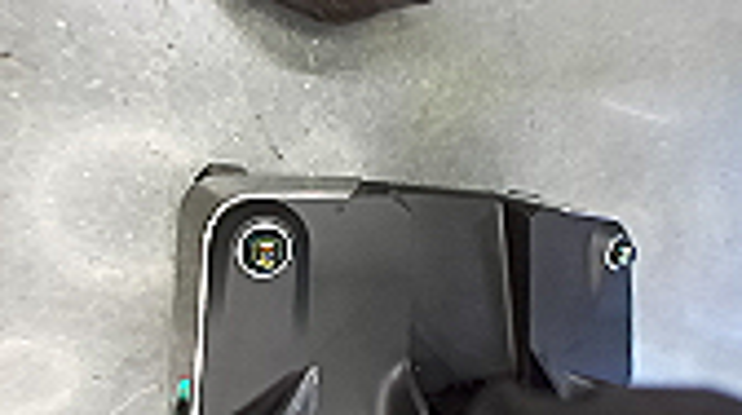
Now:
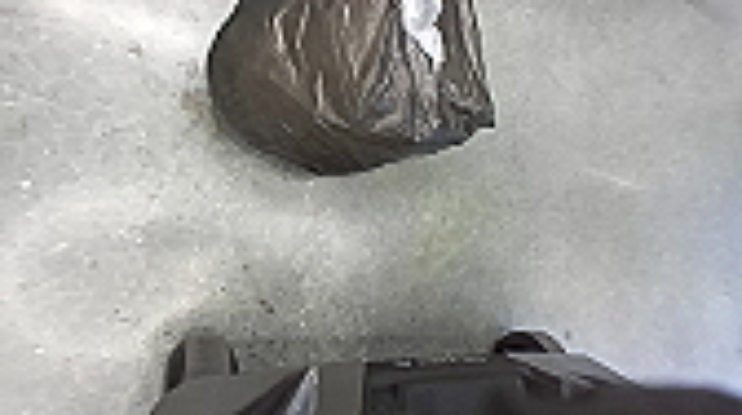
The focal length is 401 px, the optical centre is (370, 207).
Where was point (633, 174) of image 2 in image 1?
[635, 59]
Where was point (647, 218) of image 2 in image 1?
[645, 105]
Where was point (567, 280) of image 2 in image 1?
[559, 157]
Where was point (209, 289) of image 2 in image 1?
[226, 133]
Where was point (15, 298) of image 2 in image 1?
[62, 127]
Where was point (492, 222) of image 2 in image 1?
[488, 95]
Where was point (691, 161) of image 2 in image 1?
[698, 50]
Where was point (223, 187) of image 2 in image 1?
[232, 40]
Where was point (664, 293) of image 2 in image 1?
[656, 179]
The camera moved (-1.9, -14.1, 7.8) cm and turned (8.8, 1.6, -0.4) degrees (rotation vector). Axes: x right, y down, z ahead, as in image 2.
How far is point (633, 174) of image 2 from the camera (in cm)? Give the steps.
Match in image 1: (635, 59)
Lens distortion: small
Corrected for the turn = (635, 59) rotated by (-8.8, -1.6, 0.4) degrees = (609, 129)
Parallax in y = 129 - 174 = -45 px
Pixels from centre = 129 - 207 = -78 px
Depth = (focal length · move down - pixels from centre · move ahead) / parallax = (401 · (-14.1) - (-78) · 7.8) / (-45) = (-5654.1 - (-608.4)) / (-45) = -5045.7 / (-45) = 112.1 cm
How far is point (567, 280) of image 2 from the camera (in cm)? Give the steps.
Match in image 1: (559, 157)
Lens distortion: small
Corrected for the turn = (559, 157) rotated by (-8.8, -1.6, 0.4) degrees = (544, 220)
Parallax in y = 220 - 280 = -60 px
Pixels from centre = 220 - 207 = 13 px
Depth = (focal length · move down - pixels from centre · move ahead) / parallax = (401 · (-14.1) - 13 · 7.8) / (-60) = (-5654.1 - 101.4) / (-60) = -5755.5 / (-60) = 95.9 cm
